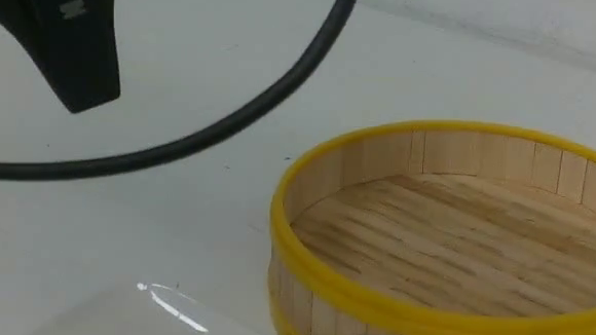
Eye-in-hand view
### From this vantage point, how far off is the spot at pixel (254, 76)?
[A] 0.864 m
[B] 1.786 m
[A] 0.864 m

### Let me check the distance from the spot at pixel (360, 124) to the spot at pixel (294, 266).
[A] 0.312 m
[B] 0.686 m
[A] 0.312 m

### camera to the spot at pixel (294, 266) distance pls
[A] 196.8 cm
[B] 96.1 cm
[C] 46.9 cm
[C] 46.9 cm

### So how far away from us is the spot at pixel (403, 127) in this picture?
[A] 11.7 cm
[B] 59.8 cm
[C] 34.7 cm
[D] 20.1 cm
[B] 59.8 cm

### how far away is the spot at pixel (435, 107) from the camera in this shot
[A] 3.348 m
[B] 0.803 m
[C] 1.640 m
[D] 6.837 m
[B] 0.803 m

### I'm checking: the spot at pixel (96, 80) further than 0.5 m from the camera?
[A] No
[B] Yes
[A] No

